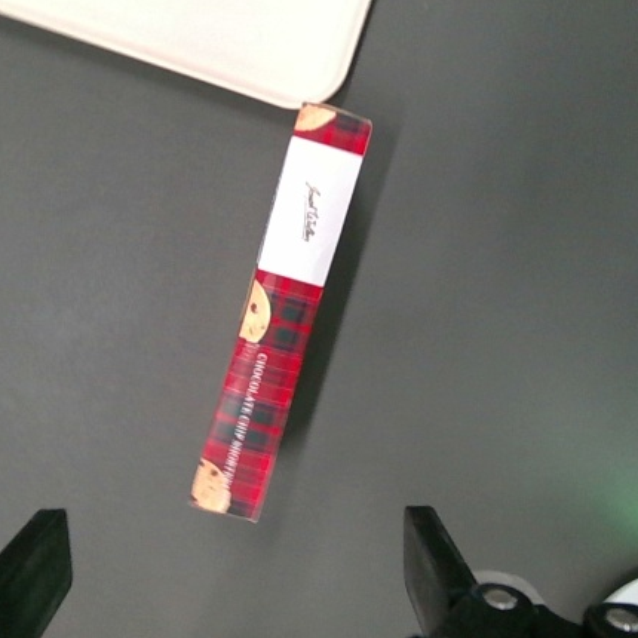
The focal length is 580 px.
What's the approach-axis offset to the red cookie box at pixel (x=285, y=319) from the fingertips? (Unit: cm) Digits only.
16.1

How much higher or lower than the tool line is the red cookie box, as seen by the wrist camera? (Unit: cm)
up 2.9

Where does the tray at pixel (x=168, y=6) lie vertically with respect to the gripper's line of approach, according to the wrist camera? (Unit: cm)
up 22.0

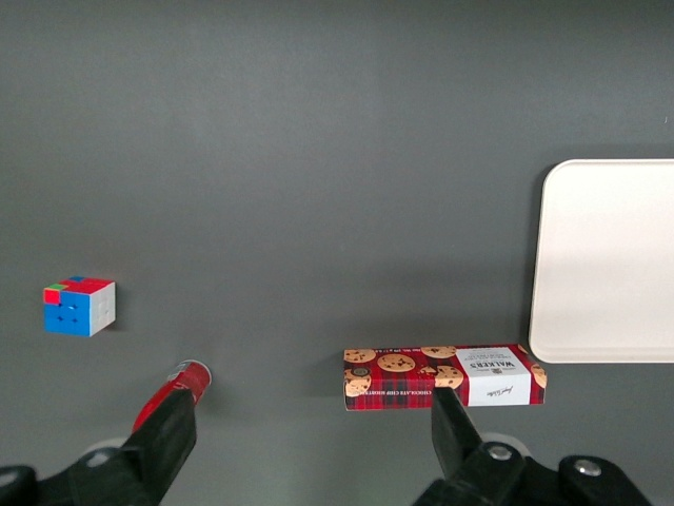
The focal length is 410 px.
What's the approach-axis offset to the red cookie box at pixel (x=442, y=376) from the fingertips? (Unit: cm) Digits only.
28.5

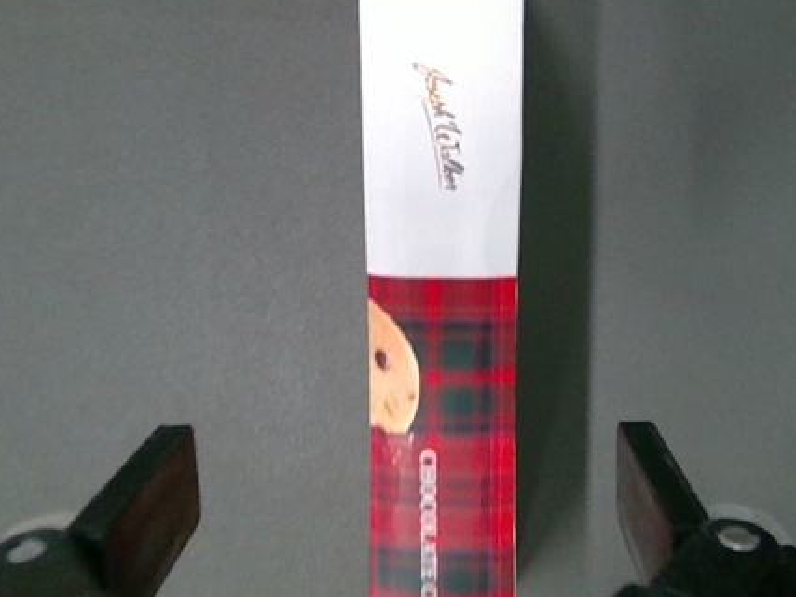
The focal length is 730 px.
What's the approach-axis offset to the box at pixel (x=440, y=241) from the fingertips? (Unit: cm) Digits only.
1.9

